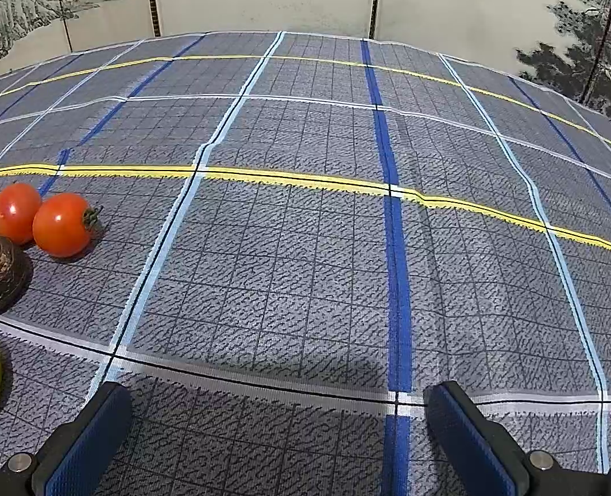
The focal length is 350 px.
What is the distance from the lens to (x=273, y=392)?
0.11 m

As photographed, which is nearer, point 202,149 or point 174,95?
point 202,149

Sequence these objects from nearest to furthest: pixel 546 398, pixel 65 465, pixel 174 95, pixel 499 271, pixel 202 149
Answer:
pixel 65 465 < pixel 546 398 < pixel 499 271 < pixel 202 149 < pixel 174 95

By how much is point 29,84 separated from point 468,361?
22.19 inches

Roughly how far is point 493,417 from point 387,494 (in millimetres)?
48

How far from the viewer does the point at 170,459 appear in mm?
90

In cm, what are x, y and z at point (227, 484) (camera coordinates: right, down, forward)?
(-2.3, 7.1, 8.7)

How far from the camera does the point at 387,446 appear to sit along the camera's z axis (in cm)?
9.7

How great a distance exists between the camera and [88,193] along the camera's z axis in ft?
0.57

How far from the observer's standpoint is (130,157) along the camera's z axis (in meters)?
0.20

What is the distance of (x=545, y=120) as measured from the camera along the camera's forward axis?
0.978ft

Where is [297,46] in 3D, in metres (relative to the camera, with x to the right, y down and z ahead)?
(-0.005, -0.234, 0.360)

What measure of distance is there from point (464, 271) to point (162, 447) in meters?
0.14

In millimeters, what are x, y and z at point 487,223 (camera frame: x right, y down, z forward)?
(98, -15, 171)

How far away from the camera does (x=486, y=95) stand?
1.024 feet

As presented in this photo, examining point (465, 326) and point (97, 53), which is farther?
point (97, 53)

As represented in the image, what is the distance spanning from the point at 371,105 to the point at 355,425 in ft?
0.75

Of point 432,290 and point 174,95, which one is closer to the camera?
point 432,290

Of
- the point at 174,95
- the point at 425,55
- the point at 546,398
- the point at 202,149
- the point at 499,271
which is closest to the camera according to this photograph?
the point at 546,398

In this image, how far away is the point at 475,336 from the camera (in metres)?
0.13

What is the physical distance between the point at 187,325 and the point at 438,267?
0.352ft

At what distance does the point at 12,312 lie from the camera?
11.8 cm

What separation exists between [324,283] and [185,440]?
7.9cm
